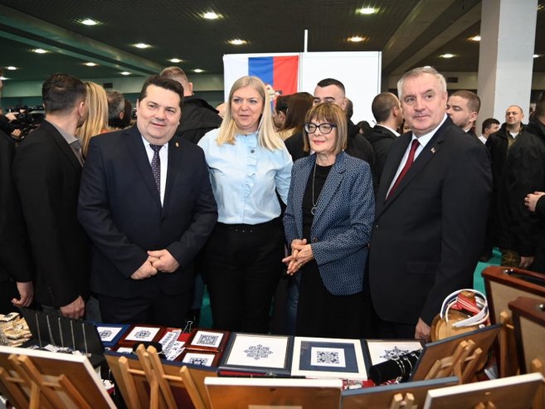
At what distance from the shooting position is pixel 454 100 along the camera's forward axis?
3563mm

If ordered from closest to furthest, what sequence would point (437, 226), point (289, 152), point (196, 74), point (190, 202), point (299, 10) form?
point (437, 226) → point (190, 202) → point (289, 152) → point (299, 10) → point (196, 74)

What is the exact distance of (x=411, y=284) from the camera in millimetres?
1817

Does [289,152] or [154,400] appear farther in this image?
[289,152]

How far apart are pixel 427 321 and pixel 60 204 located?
1651mm

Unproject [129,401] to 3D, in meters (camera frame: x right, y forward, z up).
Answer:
(-0.38, 1.14, -0.53)

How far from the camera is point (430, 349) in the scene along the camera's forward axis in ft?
3.56

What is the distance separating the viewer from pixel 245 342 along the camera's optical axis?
1533 millimetres

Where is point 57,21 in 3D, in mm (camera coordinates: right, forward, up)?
(-4050, 8059, 3457)

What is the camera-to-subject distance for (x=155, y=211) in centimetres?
194

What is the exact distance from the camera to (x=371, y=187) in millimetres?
2152

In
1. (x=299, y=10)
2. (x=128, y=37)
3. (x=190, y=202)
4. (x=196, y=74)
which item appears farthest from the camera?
(x=196, y=74)

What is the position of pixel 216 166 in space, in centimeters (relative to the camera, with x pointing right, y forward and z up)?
(-30, 226, 20)

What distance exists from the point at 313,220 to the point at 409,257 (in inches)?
22.3

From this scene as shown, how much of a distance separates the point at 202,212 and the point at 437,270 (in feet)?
3.62

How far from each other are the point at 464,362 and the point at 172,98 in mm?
1564

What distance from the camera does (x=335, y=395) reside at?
899mm

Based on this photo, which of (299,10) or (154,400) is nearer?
(154,400)

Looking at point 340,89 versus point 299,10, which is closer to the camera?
point 340,89

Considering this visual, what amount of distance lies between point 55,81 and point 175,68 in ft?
3.63

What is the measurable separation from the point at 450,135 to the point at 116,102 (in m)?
2.48

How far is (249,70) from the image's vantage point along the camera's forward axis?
401cm

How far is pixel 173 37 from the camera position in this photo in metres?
9.39
